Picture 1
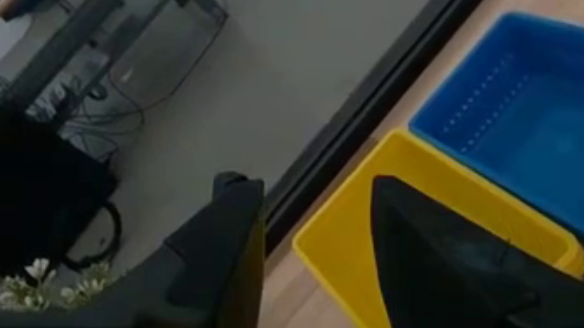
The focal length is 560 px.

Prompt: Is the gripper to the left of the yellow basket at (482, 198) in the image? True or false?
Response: True

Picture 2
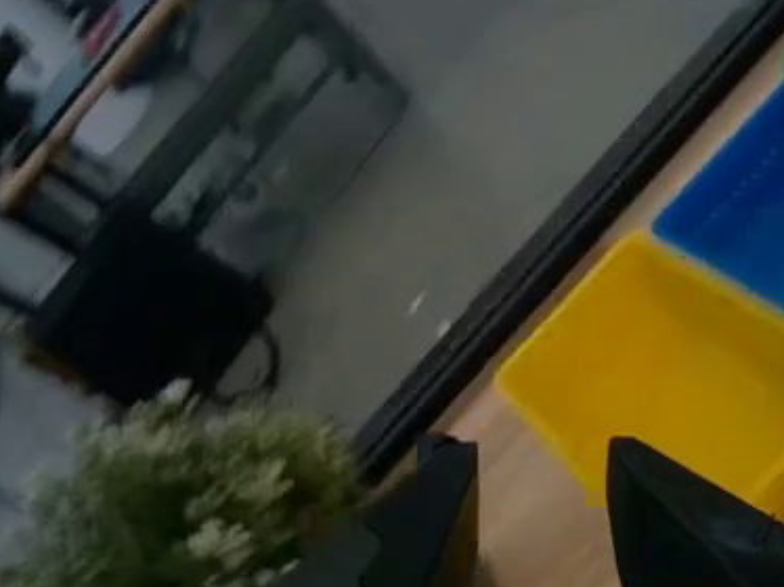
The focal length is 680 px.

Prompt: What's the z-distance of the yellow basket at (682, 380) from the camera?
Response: 385 millimeters.

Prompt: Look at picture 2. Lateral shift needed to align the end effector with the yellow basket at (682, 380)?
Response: About 98 millimeters right.

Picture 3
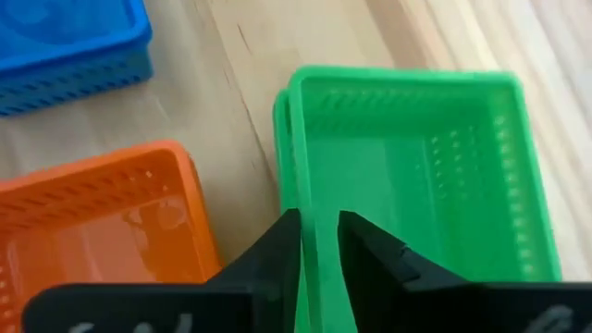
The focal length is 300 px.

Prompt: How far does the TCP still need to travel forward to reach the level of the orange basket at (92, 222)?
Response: Approx. 53 millimeters.

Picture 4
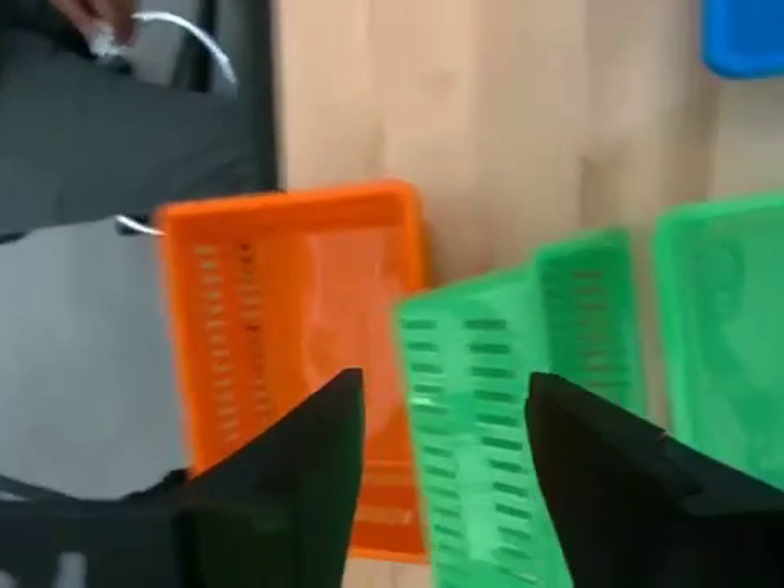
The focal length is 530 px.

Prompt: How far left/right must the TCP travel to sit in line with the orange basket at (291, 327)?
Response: Estimate: 67 millimeters left.

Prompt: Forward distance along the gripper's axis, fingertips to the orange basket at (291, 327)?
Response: Approx. 152 millimeters.

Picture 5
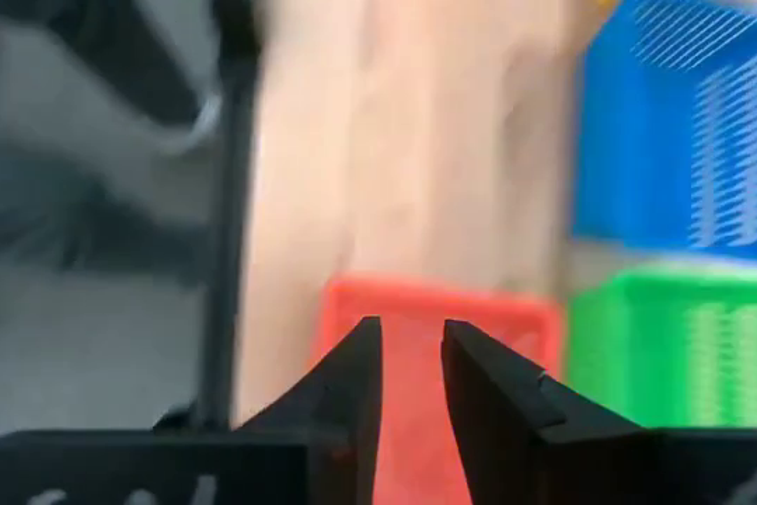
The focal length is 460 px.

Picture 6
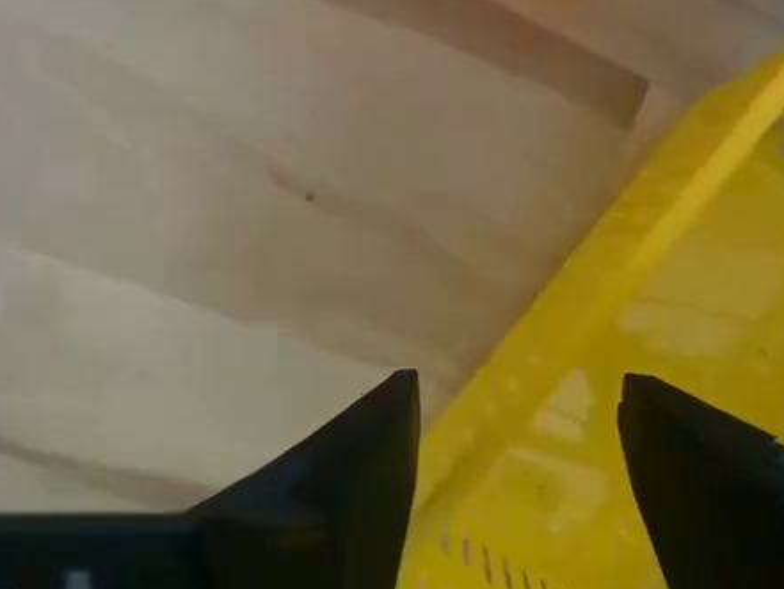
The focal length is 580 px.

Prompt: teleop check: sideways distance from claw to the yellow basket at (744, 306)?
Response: Approximately 65 millimeters right.

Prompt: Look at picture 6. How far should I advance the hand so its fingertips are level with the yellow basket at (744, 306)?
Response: Approx. 53 millimeters.

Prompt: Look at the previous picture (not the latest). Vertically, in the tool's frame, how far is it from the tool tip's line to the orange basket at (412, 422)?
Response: Shift 122 millimeters down to line up.

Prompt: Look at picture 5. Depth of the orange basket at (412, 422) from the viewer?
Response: 254 millimeters or so.

